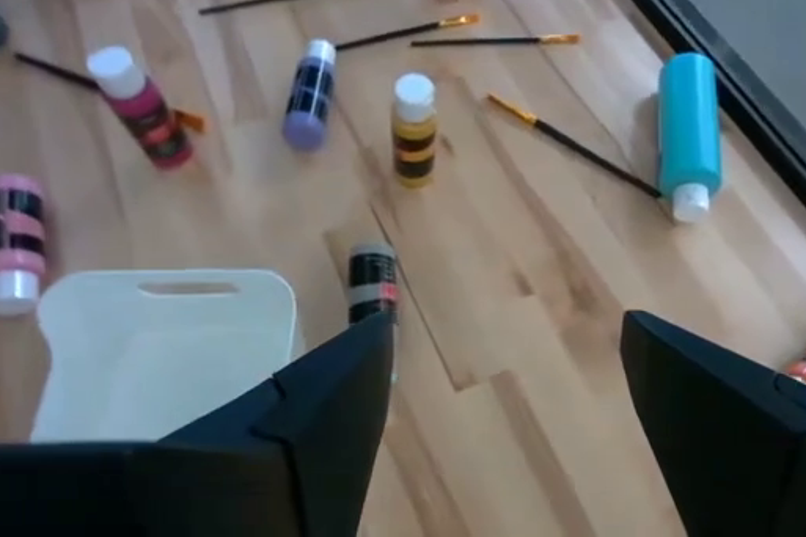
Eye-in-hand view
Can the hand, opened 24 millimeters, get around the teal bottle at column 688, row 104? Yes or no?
No

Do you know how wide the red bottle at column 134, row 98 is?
About 33 millimeters.

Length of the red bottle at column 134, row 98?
Around 98 millimeters, longest side.

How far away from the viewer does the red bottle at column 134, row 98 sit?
It's roughly 347 millimeters from the lens.

